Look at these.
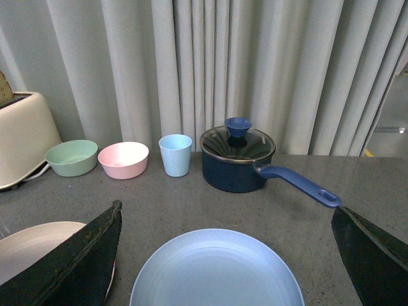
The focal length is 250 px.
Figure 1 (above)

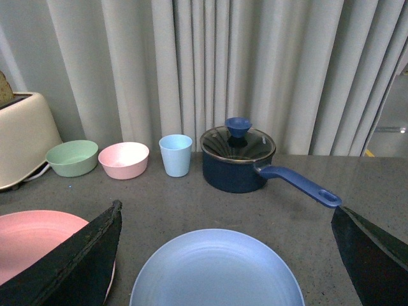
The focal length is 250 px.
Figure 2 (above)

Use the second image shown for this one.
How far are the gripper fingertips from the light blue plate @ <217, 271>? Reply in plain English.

Close to 32.2 cm.

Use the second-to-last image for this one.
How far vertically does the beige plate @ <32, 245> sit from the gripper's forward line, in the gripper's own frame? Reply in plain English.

Target offset 25.9 cm down.

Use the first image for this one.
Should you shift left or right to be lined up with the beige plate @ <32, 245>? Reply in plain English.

Pretty sure it's left.

